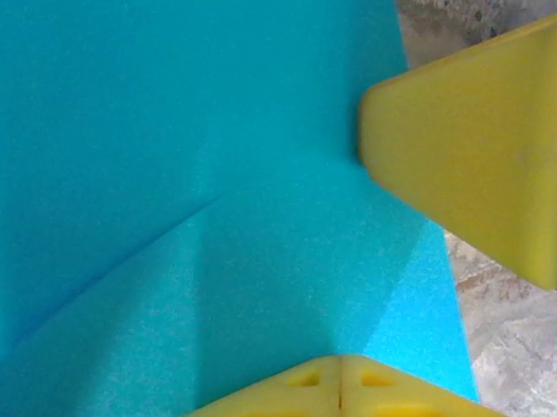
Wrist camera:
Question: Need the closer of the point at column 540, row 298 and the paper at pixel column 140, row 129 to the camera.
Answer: paper at pixel column 140, row 129

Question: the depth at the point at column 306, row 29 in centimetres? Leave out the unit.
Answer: 7.8

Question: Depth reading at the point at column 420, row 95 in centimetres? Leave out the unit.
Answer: 7.1

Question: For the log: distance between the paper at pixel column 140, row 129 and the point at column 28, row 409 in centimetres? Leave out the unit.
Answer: 3.9

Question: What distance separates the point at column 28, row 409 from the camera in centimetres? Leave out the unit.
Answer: 6.5

